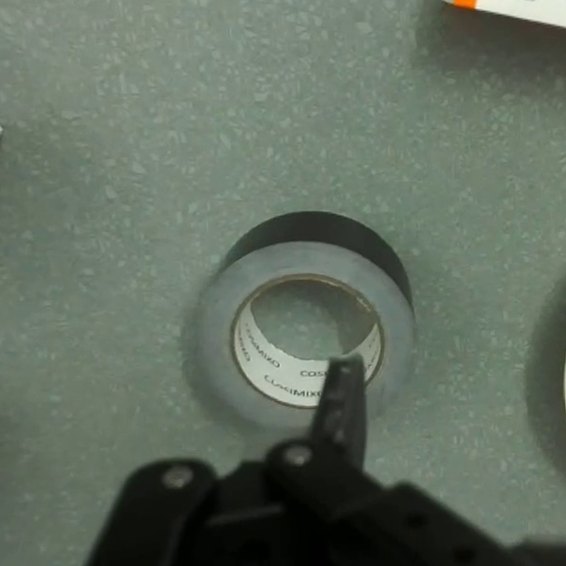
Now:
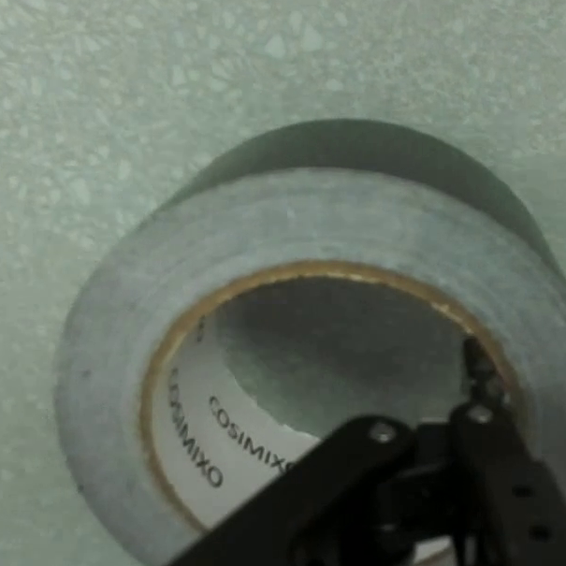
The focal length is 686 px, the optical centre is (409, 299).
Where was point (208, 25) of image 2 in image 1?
[337, 199]
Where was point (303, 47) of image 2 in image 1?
[378, 212]
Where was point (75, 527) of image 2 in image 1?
[205, 447]
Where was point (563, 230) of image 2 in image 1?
[492, 307]
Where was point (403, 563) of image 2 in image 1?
on the gripper
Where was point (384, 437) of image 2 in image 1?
on the gripper
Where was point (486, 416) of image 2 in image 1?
on the gripper
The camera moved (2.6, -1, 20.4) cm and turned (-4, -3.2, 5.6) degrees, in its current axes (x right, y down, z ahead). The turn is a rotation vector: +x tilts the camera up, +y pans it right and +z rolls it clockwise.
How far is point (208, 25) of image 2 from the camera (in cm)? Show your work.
Match in image 1: (337, 199)
Lens distortion: small
With the camera's turn undone = (337, 199) rotated by (4, 3.2, -5.6) degrees = (363, 156)
Shift in x = 363 - 208 = 155 px
Pixels from centre = 363 - 409 = -46 px
Depth = (focal length * move right - pixels from centre * move ahead) / shift = (686 * 2.6 - (-46) * 20.4) / 155 = (1783.6 - (-938.4)) / 155 = 2722 / 155 = 17.6 cm
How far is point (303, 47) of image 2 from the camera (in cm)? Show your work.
Match in image 1: (378, 212)
Lens distortion: small
With the camera's turn undone = (378, 212) rotated by (4, 3.2, -5.6) degrees = (405, 165)
Shift in y = 165 - 47 = 118 px
Pixels from centre = 165 - 299 = -134 px
Depth = (focal length * move down - pixels from centre * move ahead) / shift = (686 * (-1) - (-134) * 20.4) / 118 = (-686 - (-2733.6)) / 118 = 2047.6 / 118 = 17.4 cm
